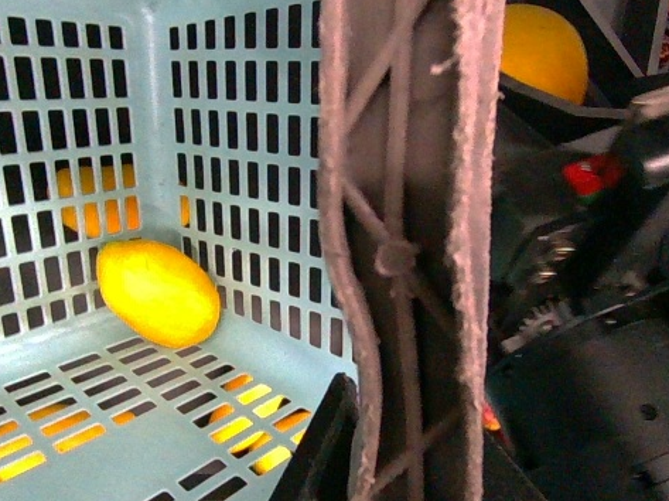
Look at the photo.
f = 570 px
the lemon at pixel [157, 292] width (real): 0.050 m
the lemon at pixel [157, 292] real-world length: 0.079 m
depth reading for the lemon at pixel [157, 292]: 0.316 m
